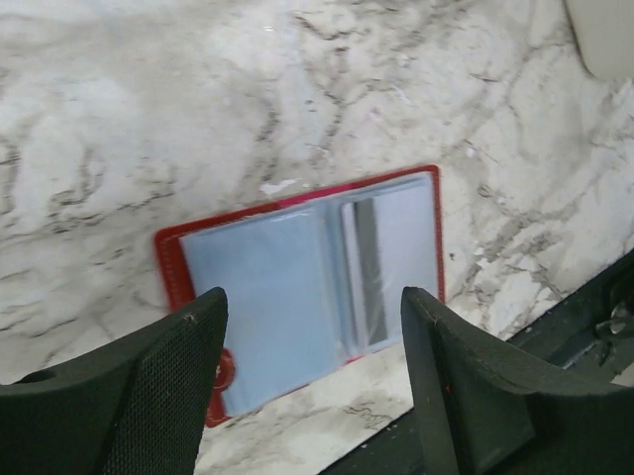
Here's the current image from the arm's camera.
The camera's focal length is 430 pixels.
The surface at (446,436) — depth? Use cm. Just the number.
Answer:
9.3
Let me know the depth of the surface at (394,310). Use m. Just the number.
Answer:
0.245
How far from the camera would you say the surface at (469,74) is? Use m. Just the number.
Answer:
0.249
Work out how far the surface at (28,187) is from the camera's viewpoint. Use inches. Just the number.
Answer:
6.4
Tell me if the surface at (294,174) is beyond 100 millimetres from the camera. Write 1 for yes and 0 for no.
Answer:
1
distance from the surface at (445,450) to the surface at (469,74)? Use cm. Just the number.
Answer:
22.0
